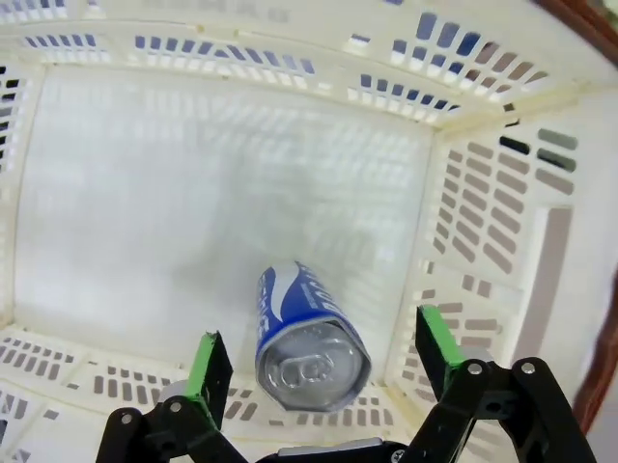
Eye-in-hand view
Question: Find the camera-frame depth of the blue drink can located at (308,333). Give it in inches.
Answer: about 5.7 inches

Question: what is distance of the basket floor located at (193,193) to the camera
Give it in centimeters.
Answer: about 25.8 centimeters

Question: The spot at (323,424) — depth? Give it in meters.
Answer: about 0.227 meters

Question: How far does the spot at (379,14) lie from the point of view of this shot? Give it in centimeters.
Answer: about 12.8 centimeters

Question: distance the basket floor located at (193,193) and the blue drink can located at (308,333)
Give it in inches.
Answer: about 6.4 inches

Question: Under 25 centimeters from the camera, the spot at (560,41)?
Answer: yes

